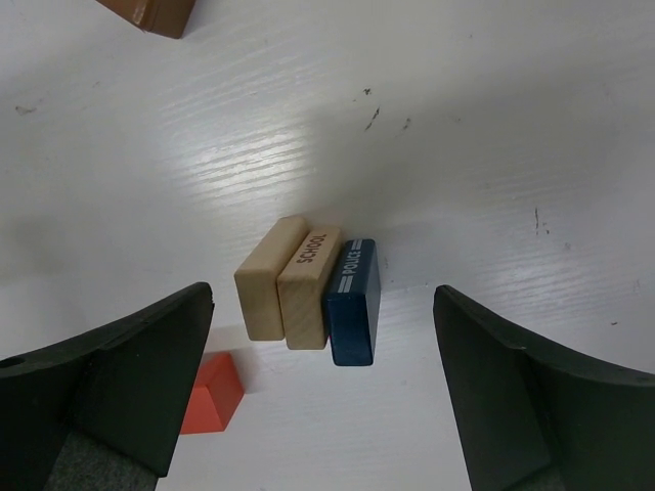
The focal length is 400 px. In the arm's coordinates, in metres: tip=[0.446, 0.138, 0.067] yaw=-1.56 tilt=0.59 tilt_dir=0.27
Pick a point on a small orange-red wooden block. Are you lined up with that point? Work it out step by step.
Small orange-red wooden block: pixel (217, 393)
Going straight down, the gripper lands at: (320, 294)
Offset right in the picture ≈ -0.061 m
Offset up in the picture ≈ -0.073 m
Picture right, in the arm's axes = (cos(yaw), sin(yaw)) = (cos(-1.56), sin(-1.56)) = (0.011, -1.000)
Picture up, in the arm's axes = (-sin(yaw), cos(yaw)) = (1.000, 0.011)
Move = offset right × picture right + offset up × picture up = -0.061 × (0.011, -1.000) + (-0.073) × (1.000, 0.011) = (-0.074, 0.060) m
Goal = tip + move = (0.446, 0.138) + (-0.074, 0.060) = (0.372, 0.198) m
Length of the move = √((-0.074)² + 0.060²) = 0.095 m
Lined up (within 0.02 m)? 0.095 ≥ 0.02, so no
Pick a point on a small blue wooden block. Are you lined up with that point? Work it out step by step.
Small blue wooden block: pixel (351, 297)
Going straight down, the gripper lands at: (320, 294)
Offset right in the picture ≈ 0.013 m
Offset up in the picture ≈ 0.004 m
Picture right, in the arm's axes = (cos(yaw), sin(yaw)) = (cos(-1.56), sin(-1.56)) = (0.011, -1.000)
Picture up, in the arm's axes = (-sin(yaw), cos(yaw)) = (1.000, 0.011)
Move = offset right × picture right + offset up × picture up = 0.013 × (0.011, -1.000) + 0.004 × (1.000, 0.011) = (0.004, -0.013) m
Goal = tip + move = (0.446, 0.138) + (0.004, -0.013) = (0.450, 0.125) m
Length of the move = √(0.004² + (-0.013)²) = 0.014 m
Lined up (within 0.02 m)? 0.014 < 0.02, so yes
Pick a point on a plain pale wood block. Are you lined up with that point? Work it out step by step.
Plain pale wood block: pixel (256, 276)
Going straight down, the gripper lands at: (320, 294)
Offset right in the picture ≈ -0.021 m
Offset up in the picture ≈ 0.009 m
Picture right, in the arm's axes = (cos(yaw), sin(yaw)) = (cos(-1.56), sin(-1.56)) = (0.011, -1.000)
Picture up, in the arm's axes = (-sin(yaw), cos(yaw)) = (1.000, 0.011)
Move = offset right × picture right + offset up × picture up = -0.021 × (0.011, -1.000) + 0.009 × (1.000, 0.011) = (0.009, 0.021) m
Goal = tip + move = (0.446, 0.138) + (0.009, 0.021) = (0.455, 0.159) m
Length of the move = √(0.009² + 0.021²) = 0.023 m
Lined up (within 0.02 m)? 0.023 ≥ 0.02, so no
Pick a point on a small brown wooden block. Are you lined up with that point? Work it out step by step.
Small brown wooden block: pixel (165, 17)
Going straight down, the gripper lands at: (320, 294)
Offset right in the picture ≈ -0.067 m
Offset up in the picture ≈ 0.101 m
Picture right, in the arm's axes = (cos(yaw), sin(yaw)) = (cos(-1.56), sin(-1.56)) = (0.011, -1.000)
Picture up, in the arm's axes = (-sin(yaw), cos(yaw)) = (1.000, 0.011)
Move = offset right × picture right + offset up × picture up = -0.067 × (0.011, -1.000) + 0.101 × (1.000, 0.011) = (0.100, 0.068) m
Goal = tip + move = (0.446, 0.138) + (0.100, 0.068) = (0.546, 0.206) m
Length of the move = √(0.100² + 0.068²) = 0.121 m
Lined up (within 0.02 m)? 0.121 ≥ 0.02, so no
